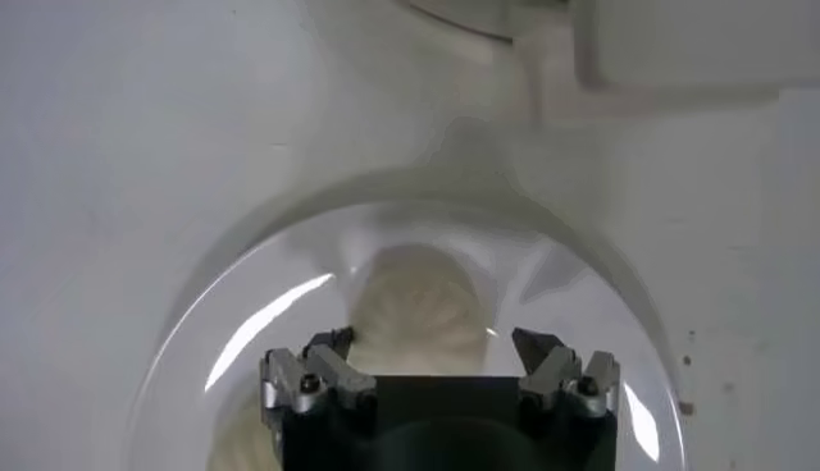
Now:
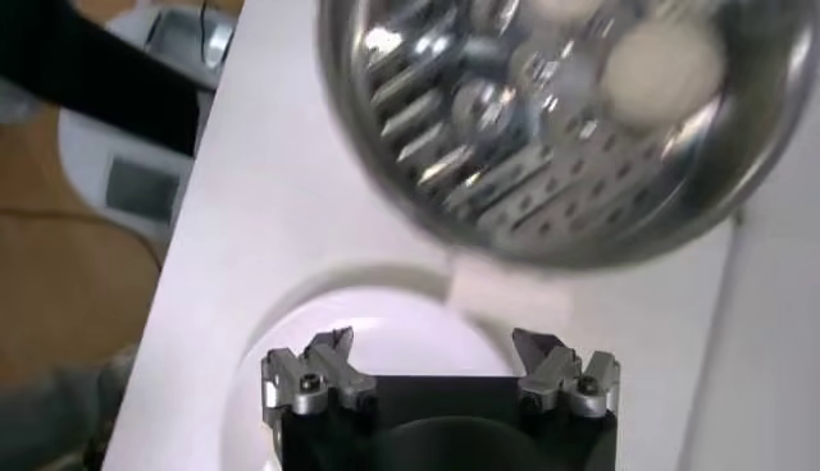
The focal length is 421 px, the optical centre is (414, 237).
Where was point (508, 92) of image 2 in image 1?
out of view
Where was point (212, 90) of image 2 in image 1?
hidden
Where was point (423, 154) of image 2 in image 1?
out of view
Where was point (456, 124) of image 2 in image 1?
out of view
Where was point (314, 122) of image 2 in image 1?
out of view
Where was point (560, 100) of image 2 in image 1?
out of view
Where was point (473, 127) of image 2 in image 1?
out of view
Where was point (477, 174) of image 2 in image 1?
out of view
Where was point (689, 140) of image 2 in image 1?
out of view
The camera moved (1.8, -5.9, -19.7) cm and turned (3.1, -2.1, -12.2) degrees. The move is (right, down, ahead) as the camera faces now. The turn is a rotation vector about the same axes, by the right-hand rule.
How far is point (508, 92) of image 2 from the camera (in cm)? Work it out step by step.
In image 1: out of view, so can't triangulate
Depth by eye ≈ 31.2 cm
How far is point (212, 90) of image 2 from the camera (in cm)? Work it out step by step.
In image 1: hidden, so can't triangulate
Depth by eye ≈ 96.0 cm
